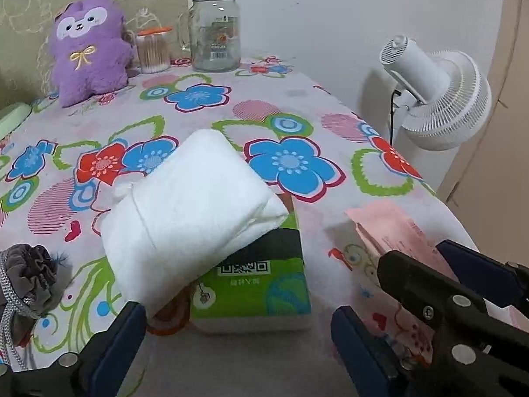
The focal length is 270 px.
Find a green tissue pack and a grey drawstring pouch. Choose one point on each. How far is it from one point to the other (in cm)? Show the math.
Green tissue pack: at (256, 285), depth ≈ 11.4 cm
Grey drawstring pouch: at (19, 282), depth ≈ 10.7 cm
Offset across the image ≈ 12.4 cm
Depth offset = 11.4 - 10.7 = 0.7 cm
Total distance = √(offset across the image² + depth offset²) = √(12.4² + 0.7²) = 12.4 cm
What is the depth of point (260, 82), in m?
0.334
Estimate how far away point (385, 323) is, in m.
0.125
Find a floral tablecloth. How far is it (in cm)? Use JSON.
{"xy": [278, 111], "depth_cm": 27.4}
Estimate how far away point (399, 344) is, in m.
0.117
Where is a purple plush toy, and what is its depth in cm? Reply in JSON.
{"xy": [86, 45], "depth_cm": 28.8}
